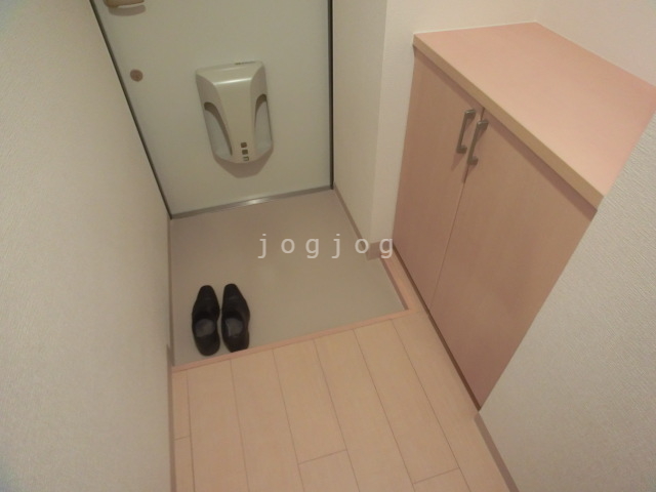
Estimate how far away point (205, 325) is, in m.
1.45
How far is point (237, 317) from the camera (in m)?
1.46
